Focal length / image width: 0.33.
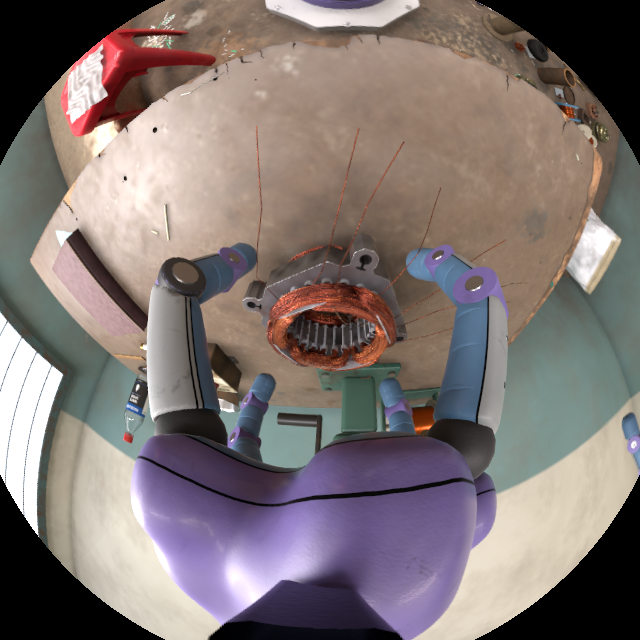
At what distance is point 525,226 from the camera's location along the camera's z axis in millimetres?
126

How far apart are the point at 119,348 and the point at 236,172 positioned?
0.60 m

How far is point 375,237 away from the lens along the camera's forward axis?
16.8cm

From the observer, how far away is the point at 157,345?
5.3cm

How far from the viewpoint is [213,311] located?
25.7 cm

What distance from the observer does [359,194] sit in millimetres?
139

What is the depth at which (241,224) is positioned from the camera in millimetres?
163

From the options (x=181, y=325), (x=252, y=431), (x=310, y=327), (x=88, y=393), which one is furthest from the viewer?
(x=88, y=393)

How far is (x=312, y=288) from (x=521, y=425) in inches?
32.34

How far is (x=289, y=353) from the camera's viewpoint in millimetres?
198

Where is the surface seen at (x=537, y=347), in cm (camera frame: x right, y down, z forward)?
(93.9, 11.9, 57.7)

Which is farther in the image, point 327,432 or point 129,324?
point 327,432

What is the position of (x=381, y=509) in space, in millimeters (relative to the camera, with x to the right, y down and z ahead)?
(8, 24, 19)

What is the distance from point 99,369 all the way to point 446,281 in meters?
1.46

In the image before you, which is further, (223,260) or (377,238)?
(377,238)

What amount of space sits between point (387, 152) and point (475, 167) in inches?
2.86

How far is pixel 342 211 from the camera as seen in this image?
0.498 feet

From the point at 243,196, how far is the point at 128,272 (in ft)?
0.69

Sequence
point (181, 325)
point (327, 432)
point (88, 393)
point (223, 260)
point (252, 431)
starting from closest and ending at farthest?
point (181, 325), point (223, 260), point (252, 431), point (327, 432), point (88, 393)

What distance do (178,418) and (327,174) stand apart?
16.1 cm

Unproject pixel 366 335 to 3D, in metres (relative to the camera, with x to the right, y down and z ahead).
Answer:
(0.044, 0.015, 0.197)

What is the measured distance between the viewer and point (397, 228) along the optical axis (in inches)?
6.23

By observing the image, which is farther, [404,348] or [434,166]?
[404,348]
